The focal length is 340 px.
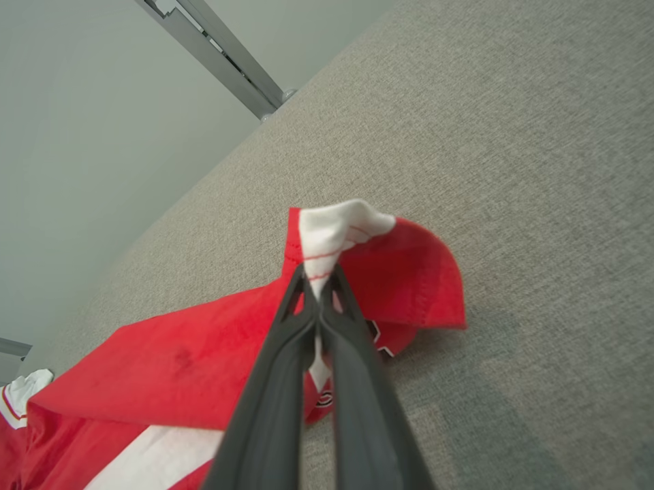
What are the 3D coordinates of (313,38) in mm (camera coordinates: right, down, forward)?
(-22, -339, 542)

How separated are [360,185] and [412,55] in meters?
0.11

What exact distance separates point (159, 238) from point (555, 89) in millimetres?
342

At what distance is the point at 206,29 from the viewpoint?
0.48 meters

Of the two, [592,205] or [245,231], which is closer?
[592,205]

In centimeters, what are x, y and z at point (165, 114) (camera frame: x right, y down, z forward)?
(-27.1, -21.9, 54.1)

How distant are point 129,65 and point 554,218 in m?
0.58

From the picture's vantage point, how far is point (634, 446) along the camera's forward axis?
103mm

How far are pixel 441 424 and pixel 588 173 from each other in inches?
4.59

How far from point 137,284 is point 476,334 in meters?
0.30

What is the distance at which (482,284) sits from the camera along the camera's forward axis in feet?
0.47

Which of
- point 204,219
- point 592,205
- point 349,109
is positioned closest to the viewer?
point 592,205

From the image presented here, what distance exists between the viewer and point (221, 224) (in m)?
0.27

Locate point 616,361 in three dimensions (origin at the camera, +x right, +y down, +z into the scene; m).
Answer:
(0.095, 0.038, 0.113)

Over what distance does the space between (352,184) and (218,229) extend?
0.416ft

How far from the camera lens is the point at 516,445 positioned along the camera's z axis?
0.384 feet

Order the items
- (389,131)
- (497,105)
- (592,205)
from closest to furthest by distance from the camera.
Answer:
1. (592,205)
2. (497,105)
3. (389,131)

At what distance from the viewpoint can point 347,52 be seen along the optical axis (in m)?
0.31

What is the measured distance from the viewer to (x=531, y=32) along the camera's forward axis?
0.19 metres

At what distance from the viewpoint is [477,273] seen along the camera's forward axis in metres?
0.14

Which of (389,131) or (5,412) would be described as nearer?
(389,131)

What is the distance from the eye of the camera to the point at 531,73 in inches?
6.91

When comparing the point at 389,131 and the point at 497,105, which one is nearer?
the point at 497,105
